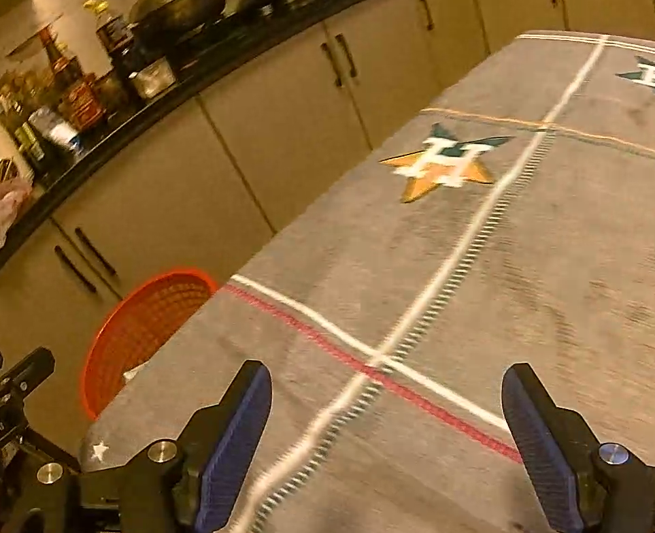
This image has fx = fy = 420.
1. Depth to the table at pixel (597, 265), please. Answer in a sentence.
Along the camera's viewing axis, the table at pixel (597, 265) is 19.2 cm out.
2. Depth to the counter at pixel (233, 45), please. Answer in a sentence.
Along the camera's viewing axis, the counter at pixel (233, 45) is 85.2 cm out.
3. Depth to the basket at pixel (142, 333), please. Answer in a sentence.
Along the camera's viewing axis, the basket at pixel (142, 333) is 49.8 cm out.
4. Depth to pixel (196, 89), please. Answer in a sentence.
Along the camera's viewing axis, pixel (196, 89) is 79.6 cm out.
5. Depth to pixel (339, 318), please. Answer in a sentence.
Along the camera's viewing axis, pixel (339, 318) is 23.8 cm out.
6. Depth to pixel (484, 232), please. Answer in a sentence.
Along the camera's viewing axis, pixel (484, 232) is 24.2 cm out.
